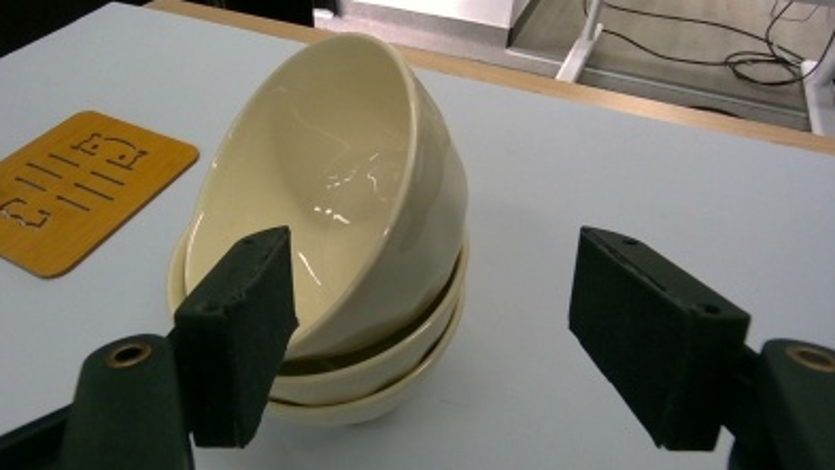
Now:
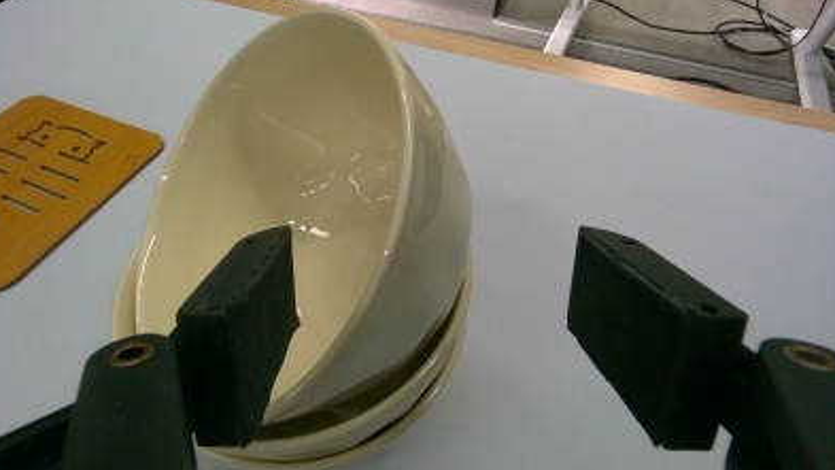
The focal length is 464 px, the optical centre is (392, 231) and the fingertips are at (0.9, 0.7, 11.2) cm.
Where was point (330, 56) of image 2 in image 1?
[354, 72]
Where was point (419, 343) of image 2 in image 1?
[415, 309]
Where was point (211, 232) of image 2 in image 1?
[248, 219]
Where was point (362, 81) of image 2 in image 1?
[380, 92]
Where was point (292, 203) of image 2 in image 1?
[319, 193]
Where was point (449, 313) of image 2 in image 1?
[446, 283]
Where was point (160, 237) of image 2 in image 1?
[207, 216]
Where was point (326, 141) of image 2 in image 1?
[348, 144]
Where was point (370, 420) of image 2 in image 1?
[376, 367]
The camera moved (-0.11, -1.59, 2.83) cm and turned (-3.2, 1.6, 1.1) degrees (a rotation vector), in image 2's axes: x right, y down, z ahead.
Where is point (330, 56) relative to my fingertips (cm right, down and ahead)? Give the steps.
In image 1: (354, 72)
Lens distortion: small
With the camera's turn undone = (354, 72) rotated by (3.2, -1.6, -1.1) degrees = (337, 43)
Disparity in y = 43 - 56 = -13 px
Pixels from centre = 43 - 231 = -188 px
Depth = (focal length · move down - pixels from centre · move ahead) / disparity = (464 · (-1.59) - (-188) · 2.83) / (-13) = (-737.76 - (-532.04)) / (-13) = -205.72 / (-13) = 15.8 cm
Right of the camera = (x - centre x) · depth / focal length = (330 - 392) · 15.8 / 464 = -2.1 cm
Down from the camera = (y - centre y) · depth / focal length = (56 - 231) · 15.8 / 464 = -6.0 cm
Offset = (right, down, depth) - fingertips = (-2.1, -6.0, 15.8) - (0.9, 0.7, 11.2) = (-3.0, -6.7, 4.6) cm
Would closing now pinch that exact spot? no
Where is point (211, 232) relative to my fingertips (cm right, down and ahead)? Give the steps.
In image 1: (248, 219)
Lens distortion: small
With the camera's turn undone = (248, 219) rotated by (3.2, -1.6, -1.1) degrees = (233, 196)
Disparity in y = 196 - 232 = -36 px
Pixels from centre = 196 - 231 = -35 px
Depth = (focal length · move down - pixels from centre · move ahead) / disparity = (464 · (-1.59) - (-35) · 2.83) / (-36) = (-737.76 - (-99.05)) / (-36) = -638.71 / (-36) = 17.7 cm
Right of the camera = (x - centre x) · depth / focal length = (211 - 392) · 17.7 / 464 = -6.9 cm
Down from the camera = (y - centre y) · depth / focal length = (232 - 231) · 17.7 / 464 = 0.0 cm
Offset = (right, down, depth) - fingertips = (-6.9, 0.0, 17.7) - (0.9, 0.7, 11.2) = (-7.8, -0.7, 6.5) cm
Would closing now pinch that exact spot? no
